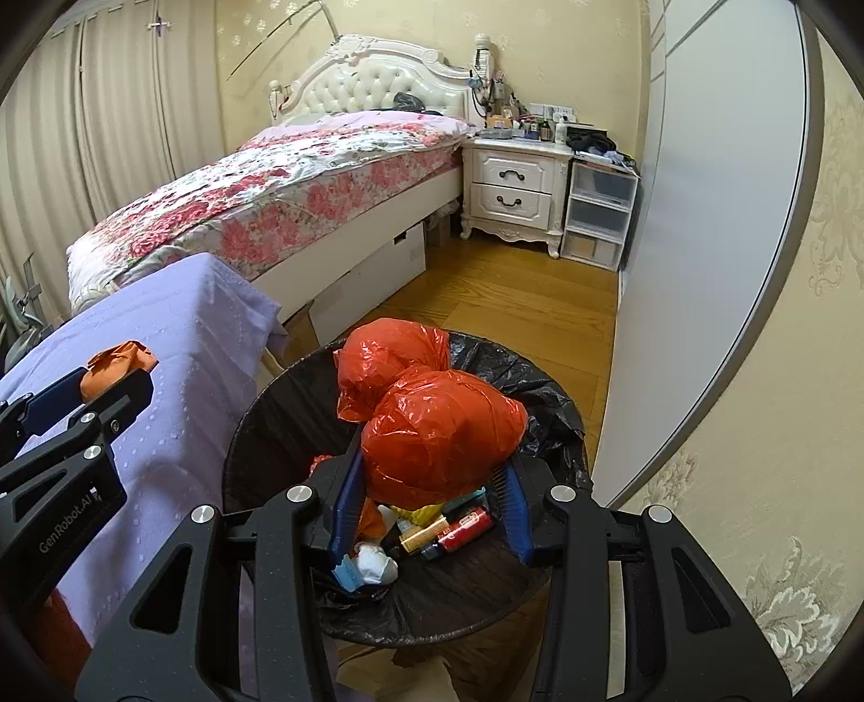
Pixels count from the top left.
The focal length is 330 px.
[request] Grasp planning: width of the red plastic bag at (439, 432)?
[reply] 3.9 centimetres
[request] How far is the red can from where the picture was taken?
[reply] 25.8 centimetres
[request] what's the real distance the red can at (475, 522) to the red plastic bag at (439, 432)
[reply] 21.8 centimetres
